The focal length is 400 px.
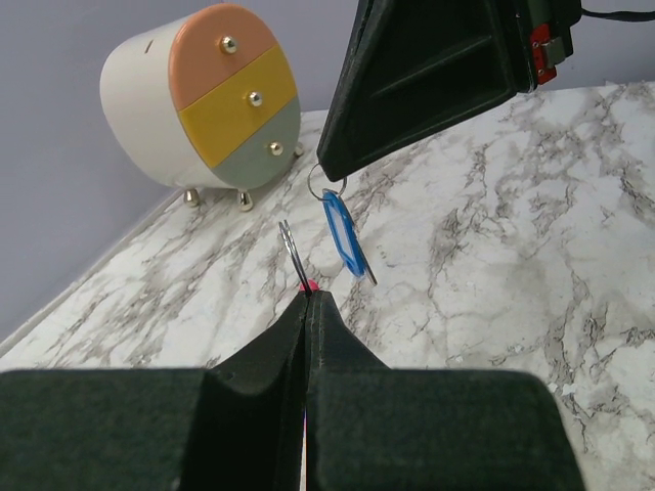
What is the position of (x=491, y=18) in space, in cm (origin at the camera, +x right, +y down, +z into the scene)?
(5.7, -8.2, 14.1)

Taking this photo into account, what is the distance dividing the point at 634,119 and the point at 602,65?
150 mm

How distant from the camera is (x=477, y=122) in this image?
59.9 cm

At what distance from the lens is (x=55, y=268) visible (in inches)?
23.81

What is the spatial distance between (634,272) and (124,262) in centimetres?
63.4

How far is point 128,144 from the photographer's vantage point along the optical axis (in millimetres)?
575

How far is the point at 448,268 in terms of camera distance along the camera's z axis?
0.401m

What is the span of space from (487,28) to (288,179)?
517 millimetres

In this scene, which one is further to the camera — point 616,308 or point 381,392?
point 616,308

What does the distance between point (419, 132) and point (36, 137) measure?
615 mm

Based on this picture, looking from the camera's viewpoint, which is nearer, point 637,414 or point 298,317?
point 298,317

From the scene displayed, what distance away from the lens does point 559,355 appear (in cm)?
30.2

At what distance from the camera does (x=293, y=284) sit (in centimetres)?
45.3

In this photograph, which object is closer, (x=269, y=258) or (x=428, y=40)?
(x=428, y=40)

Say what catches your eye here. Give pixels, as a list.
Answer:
- blue-headed key [344, 233]

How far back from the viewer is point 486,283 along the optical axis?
37.2cm

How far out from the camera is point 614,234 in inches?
14.52

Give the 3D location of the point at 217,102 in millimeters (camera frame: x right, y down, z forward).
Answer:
(-147, -191, 514)
